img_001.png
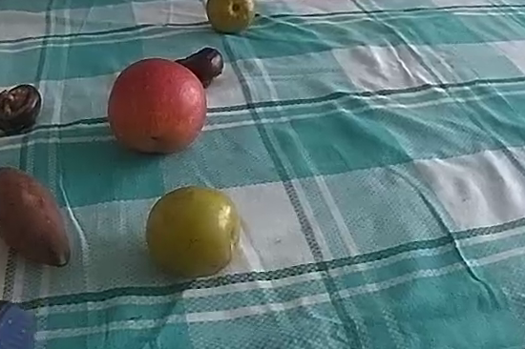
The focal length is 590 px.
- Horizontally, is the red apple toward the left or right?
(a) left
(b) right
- (a) left
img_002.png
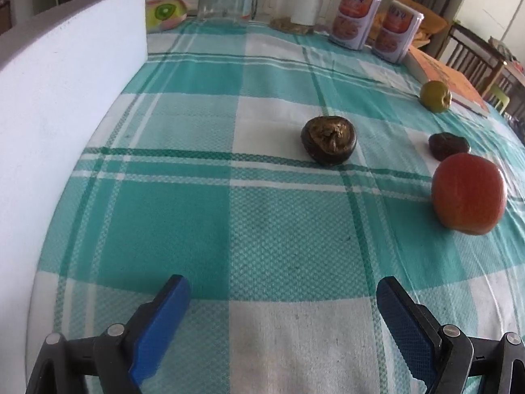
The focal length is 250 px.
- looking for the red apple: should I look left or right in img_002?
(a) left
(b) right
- (b) right
